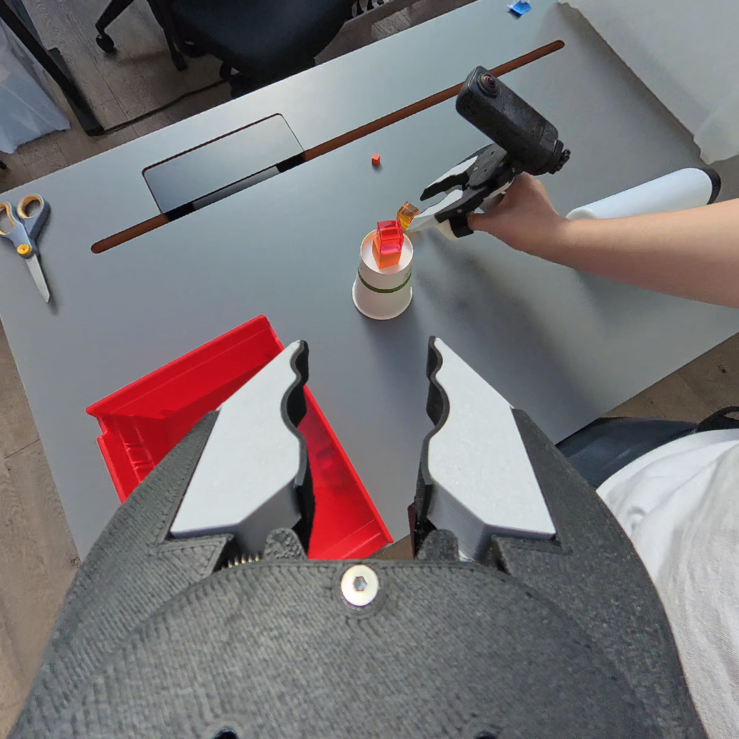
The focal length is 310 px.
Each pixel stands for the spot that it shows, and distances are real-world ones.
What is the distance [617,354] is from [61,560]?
1675 millimetres

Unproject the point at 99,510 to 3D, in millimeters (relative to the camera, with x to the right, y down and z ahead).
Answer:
(-350, 183, 401)

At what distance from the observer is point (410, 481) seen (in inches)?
16.29

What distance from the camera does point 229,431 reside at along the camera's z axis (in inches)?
3.33

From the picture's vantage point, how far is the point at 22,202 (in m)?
0.486

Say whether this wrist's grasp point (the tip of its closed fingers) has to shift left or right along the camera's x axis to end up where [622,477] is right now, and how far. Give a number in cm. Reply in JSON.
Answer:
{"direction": "right", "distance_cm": 25.7}

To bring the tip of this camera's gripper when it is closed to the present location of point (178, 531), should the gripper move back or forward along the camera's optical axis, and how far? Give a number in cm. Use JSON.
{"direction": "back", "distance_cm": 9.1}

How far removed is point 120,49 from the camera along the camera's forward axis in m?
1.559

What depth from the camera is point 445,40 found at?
0.581 metres

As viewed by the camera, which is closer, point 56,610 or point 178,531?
point 178,531

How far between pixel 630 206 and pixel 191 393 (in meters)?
0.646

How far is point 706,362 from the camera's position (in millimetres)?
1232

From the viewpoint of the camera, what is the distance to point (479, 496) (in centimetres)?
6.8

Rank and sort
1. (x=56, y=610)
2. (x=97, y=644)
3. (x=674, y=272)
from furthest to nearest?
1. (x=56, y=610)
2. (x=674, y=272)
3. (x=97, y=644)

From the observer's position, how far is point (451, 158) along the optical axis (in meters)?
0.525

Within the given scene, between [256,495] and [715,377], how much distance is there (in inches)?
70.93

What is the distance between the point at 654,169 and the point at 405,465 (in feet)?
2.110

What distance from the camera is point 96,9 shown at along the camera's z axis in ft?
5.304

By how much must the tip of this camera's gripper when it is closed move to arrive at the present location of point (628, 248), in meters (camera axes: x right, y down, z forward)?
(0.260, -0.107, 0.158)

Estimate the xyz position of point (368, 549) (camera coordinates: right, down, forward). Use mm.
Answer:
(-1, 202, 348)

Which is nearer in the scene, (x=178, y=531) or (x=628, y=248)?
(x=178, y=531)

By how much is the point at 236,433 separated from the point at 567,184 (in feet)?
2.138

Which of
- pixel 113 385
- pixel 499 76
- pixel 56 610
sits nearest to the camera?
pixel 113 385

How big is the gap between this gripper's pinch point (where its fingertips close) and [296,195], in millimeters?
460

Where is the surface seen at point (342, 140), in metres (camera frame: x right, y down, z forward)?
(-0.047, -0.399, 0.541)

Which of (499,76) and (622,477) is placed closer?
(622,477)

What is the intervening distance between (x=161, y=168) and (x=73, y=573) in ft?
4.352
